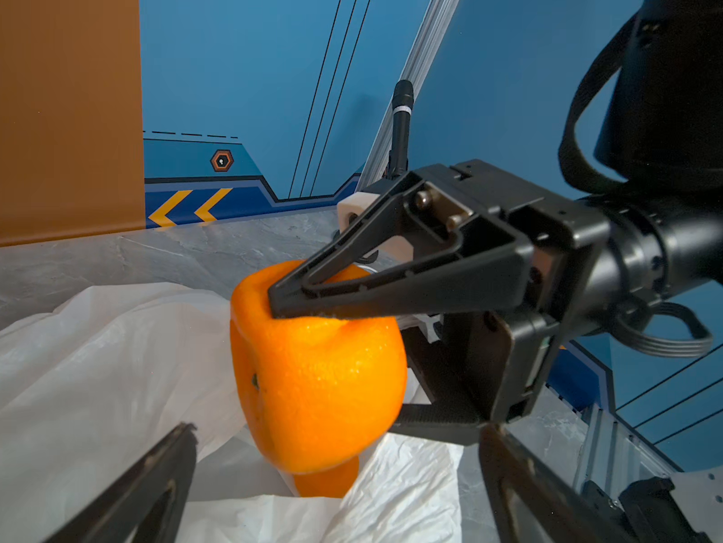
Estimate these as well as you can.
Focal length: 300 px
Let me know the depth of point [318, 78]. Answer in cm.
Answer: 60.8 centimeters
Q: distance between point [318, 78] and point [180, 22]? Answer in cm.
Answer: 26.9 centimeters
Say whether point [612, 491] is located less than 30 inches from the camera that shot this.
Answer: yes
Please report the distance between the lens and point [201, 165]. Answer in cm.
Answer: 54.3 centimeters
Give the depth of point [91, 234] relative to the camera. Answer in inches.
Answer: 18.9 inches
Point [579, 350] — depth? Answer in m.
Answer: 0.682 meters
